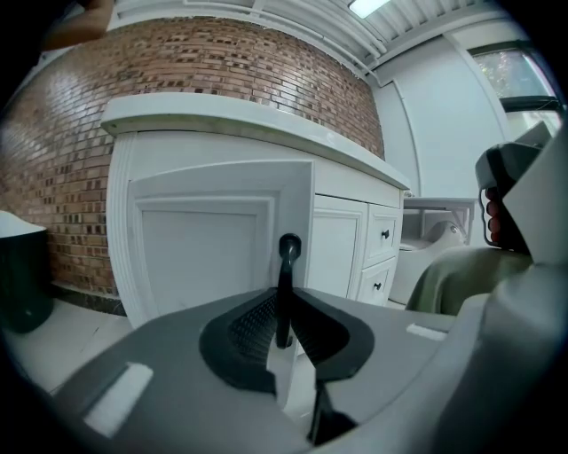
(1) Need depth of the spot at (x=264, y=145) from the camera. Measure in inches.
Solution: 9.1
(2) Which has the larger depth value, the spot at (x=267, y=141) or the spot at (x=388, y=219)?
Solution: spot at (x=388, y=219)
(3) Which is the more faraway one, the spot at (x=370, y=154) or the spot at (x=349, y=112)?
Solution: spot at (x=349, y=112)
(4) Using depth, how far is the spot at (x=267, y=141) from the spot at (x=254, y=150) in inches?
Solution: 1.3
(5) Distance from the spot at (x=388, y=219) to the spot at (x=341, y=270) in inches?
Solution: 12.1
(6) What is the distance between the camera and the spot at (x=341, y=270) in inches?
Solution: 14.4
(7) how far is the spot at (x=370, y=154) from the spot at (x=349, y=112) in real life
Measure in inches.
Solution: 45.3
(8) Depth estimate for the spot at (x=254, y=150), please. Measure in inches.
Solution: 8.9
